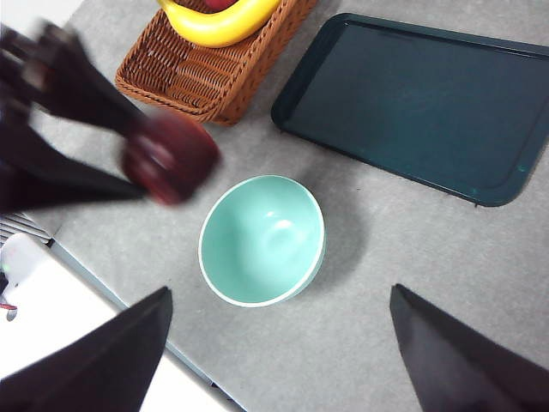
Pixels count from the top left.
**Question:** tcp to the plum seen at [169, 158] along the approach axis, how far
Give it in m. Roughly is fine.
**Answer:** Around 0.09 meters to go.

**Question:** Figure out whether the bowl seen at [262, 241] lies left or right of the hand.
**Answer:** Looks like left.

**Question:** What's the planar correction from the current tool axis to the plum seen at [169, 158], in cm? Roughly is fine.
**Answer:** The sideways and vertical offset from the gripper's axis to the plum seen at [169, 158] is 6 centimeters to the left and 2 centimeters up.

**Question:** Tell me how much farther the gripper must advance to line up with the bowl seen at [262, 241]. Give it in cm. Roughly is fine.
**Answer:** Roughly 25 centimeters ahead of the tips.

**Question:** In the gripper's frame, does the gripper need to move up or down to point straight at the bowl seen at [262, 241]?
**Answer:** In the gripper's own frame, the vertical direction toward the bowl seen at [262, 241] is down.

